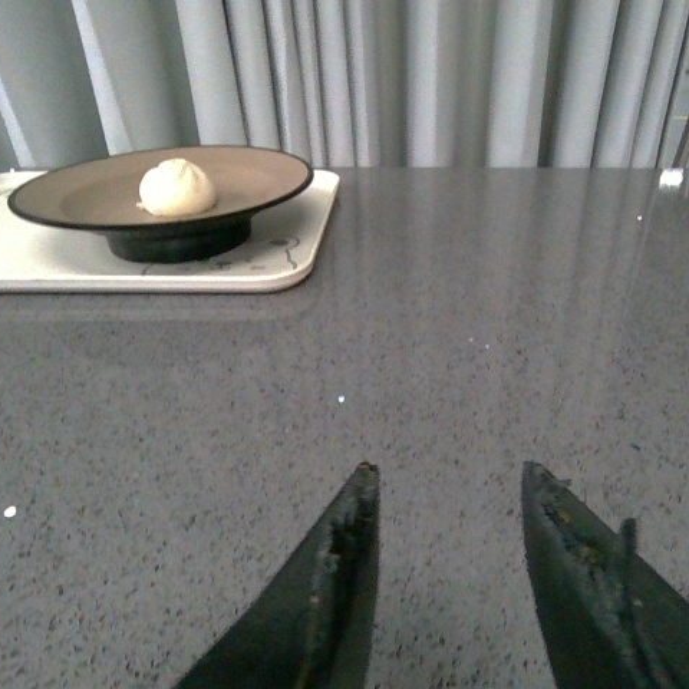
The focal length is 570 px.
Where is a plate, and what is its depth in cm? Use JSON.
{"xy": [94, 194], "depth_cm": 46.6}
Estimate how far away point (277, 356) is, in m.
0.322
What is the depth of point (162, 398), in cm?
29.0
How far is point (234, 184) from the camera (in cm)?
50.3
